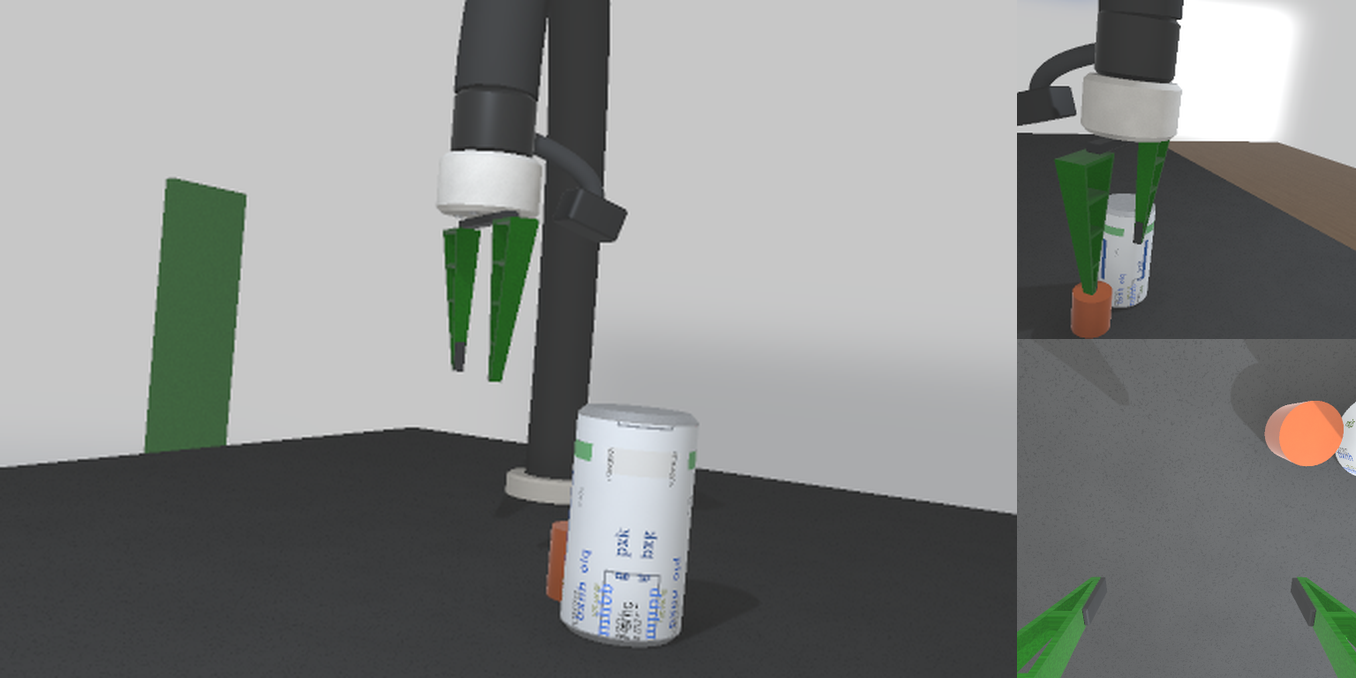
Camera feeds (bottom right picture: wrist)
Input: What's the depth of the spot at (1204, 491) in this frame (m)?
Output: 0.233m
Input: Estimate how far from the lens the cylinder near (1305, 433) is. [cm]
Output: 17.4cm
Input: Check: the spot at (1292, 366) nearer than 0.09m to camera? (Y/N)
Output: N
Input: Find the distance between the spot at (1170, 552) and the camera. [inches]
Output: 10.0in
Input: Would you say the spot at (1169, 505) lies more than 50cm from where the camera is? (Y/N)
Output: N
